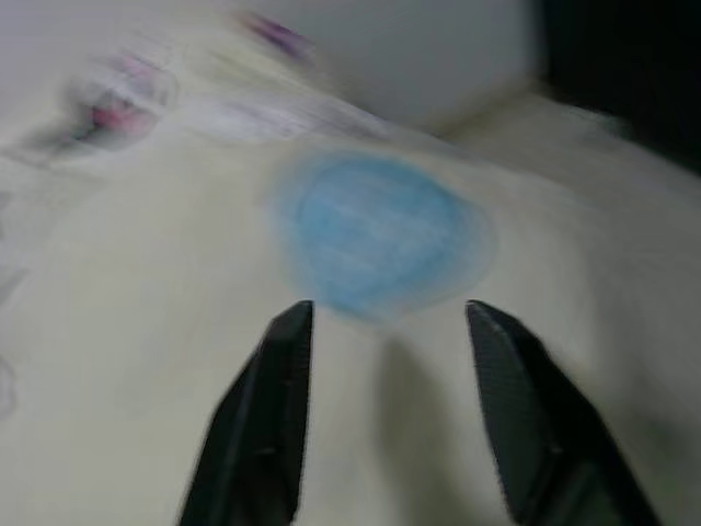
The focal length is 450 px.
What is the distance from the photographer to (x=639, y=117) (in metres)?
0.780

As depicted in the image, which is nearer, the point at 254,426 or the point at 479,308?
the point at 254,426

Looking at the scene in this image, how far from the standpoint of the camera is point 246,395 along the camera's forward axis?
75mm

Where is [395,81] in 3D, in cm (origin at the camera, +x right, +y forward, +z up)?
(9.5, 88.8, 35.2)

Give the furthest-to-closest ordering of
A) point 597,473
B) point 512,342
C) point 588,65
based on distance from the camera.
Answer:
point 588,65, point 512,342, point 597,473

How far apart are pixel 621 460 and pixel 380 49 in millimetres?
889

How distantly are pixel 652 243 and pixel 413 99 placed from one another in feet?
1.700

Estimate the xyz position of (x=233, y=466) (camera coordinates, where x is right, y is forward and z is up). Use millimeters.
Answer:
(-16, 64, -30)

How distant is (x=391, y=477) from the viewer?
11.7 cm

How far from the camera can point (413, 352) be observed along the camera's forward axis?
13.9 centimetres

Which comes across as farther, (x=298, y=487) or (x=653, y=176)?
(x=653, y=176)

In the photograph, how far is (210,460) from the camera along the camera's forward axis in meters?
0.067

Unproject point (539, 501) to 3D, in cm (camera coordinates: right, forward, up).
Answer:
(3.1, 7.3, -3.9)

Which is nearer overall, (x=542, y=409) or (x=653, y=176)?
(x=542, y=409)

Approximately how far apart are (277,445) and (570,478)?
45mm

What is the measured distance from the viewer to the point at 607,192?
2.646ft

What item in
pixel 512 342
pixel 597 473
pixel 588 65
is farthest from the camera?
pixel 588 65

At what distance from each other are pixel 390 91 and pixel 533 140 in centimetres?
30.9

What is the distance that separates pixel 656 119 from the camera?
767 millimetres

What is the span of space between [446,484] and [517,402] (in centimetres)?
5.0

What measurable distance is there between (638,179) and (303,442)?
2.989 ft

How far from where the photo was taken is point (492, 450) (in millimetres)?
92

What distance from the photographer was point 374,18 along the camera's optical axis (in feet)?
2.671
